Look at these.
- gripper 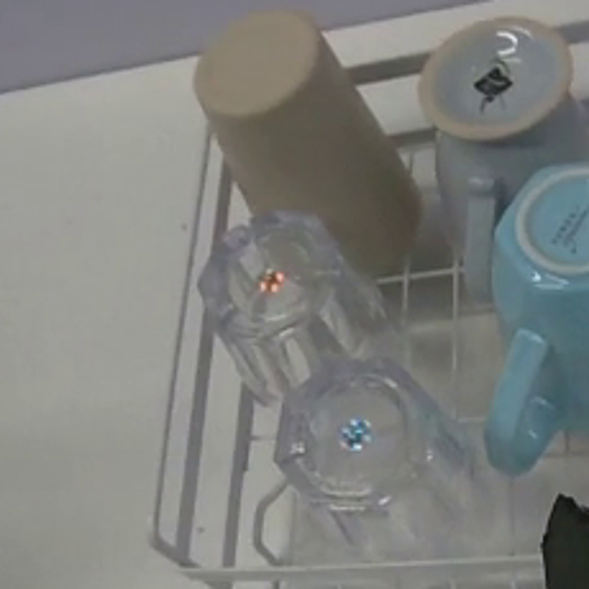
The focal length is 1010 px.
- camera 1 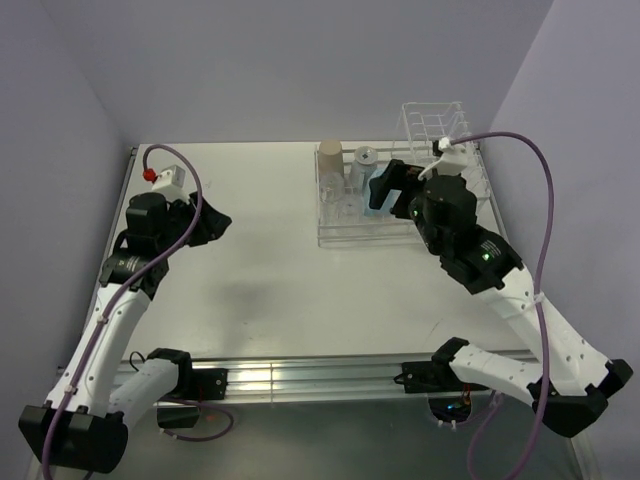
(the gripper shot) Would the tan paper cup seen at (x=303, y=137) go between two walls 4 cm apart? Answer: No.
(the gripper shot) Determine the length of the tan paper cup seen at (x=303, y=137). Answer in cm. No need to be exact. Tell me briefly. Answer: Best guess, 14 cm.
